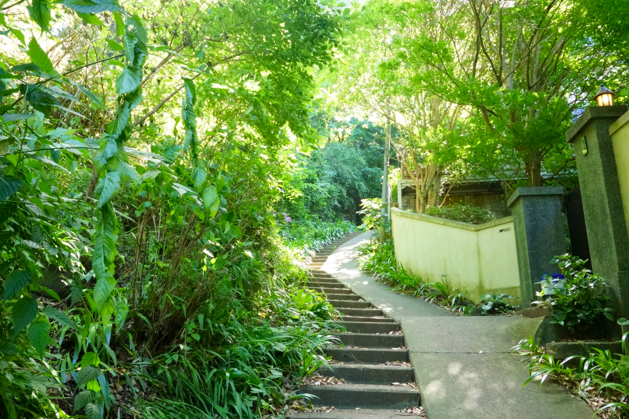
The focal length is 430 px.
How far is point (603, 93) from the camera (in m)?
5.11
